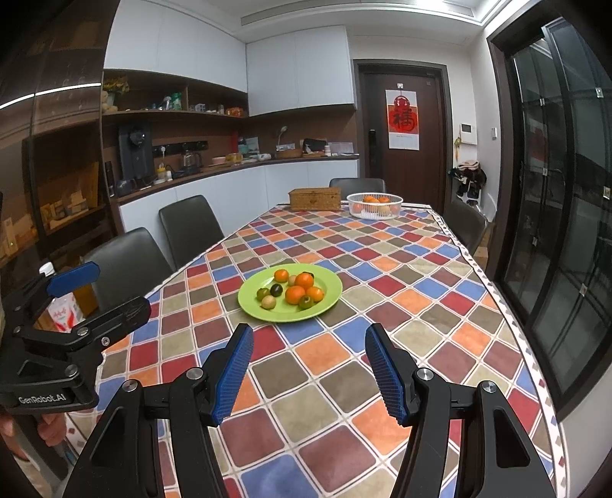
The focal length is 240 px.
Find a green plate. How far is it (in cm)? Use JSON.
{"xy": [283, 313], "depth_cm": 43.1}
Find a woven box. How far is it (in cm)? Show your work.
Position in the image: (326, 197)
Edge pixels: (290, 199), (340, 198)
Size in the image = sqrt((340 - 290)**2 + (199 - 198)**2) = 50 px
Physical size ~ 25.2 cm
Depth = focal length * physical size / size in the image = 240 * 25.2 / 50 = 121.0 cm
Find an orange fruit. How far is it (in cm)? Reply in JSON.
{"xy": [294, 293], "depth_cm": 45.6}
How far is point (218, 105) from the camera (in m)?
1.798
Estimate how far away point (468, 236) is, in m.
0.667
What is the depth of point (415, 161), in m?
2.165
